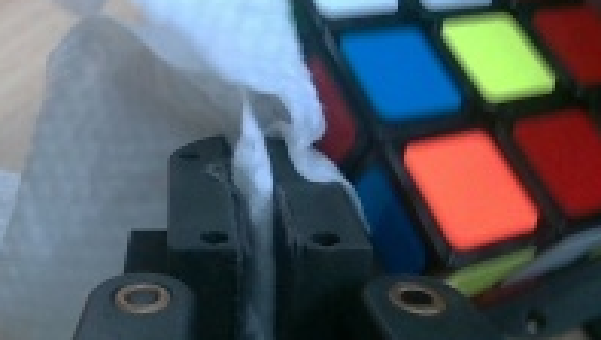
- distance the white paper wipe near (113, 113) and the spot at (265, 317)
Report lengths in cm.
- 4.2 cm.
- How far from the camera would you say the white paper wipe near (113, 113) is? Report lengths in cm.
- 10.2 cm.
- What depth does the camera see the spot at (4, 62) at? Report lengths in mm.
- 182 mm.
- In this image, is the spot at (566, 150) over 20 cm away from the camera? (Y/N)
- N.
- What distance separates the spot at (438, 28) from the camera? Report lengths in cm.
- 10.4 cm.
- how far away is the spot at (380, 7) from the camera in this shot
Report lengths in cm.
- 10.2 cm.
